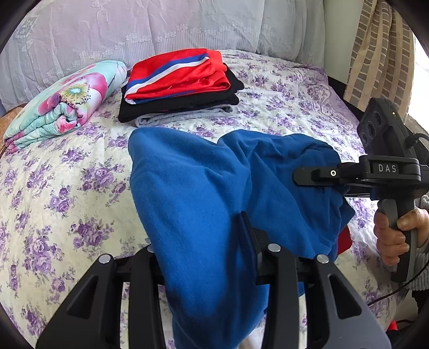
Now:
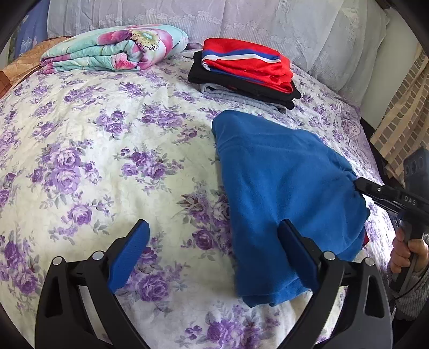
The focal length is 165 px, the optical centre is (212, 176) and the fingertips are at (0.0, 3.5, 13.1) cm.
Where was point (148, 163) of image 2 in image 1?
[90, 232]
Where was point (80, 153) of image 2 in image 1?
[45, 239]
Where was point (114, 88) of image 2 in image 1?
[59, 162]
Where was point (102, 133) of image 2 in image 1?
[55, 215]
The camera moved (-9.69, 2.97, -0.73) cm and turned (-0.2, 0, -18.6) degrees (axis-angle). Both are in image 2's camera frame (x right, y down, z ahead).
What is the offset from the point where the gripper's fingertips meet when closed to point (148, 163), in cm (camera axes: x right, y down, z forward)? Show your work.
In image 1: (90, 232)
Lens distortion: too large to triangulate
Depth: about 15.5 cm
Right of the camera: about -6.4 cm
Down from the camera: about -1.3 cm
From the fingertips = (right, down, depth) - fingertips = (-6.4, -1.3, 15.5) - (0.0, 3.5, 13.1) = (-6.4, -4.8, 2.4) cm
Would the fingertips close on that exact spot? no
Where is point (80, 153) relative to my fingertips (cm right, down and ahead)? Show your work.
In image 1: (45, 239)
Lens distortion: too large to triangulate
Depth: about 11.9 cm
Right of the camera: about -12.7 cm
Down from the camera: about -2.2 cm
From the fingertips = (right, down, depth) - fingertips = (-12.7, -2.2, 11.9) - (0.0, 3.5, 13.1) = (-12.7, -5.7, -1.2) cm
Would the fingertips close on that exact spot? no
